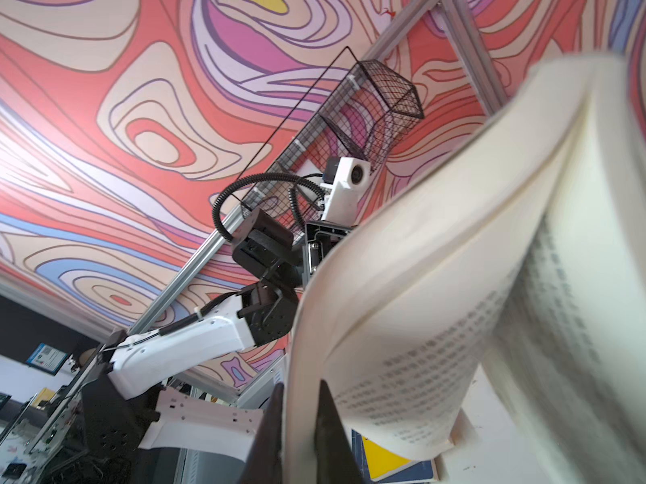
Hey, which is nearer the camera, point (151,359) or point (29,289)?
point (151,359)
Say the depth of point (328,216). In mm, please. No need to be exact. Leave out the unit.
318
When you look at this photo, can you tell me which of the two, point (55,207) or point (14,121), is positioned farther away from the camera that took it?
point (55,207)
Taking depth into account, what's the distance between point (55,207) and point (14,121), in mm? No need to be exact. Leave out the unit.
156
Estimate the camera's range to point (68,218). In mm, please. No need to be exact. Leave out the unit.
538
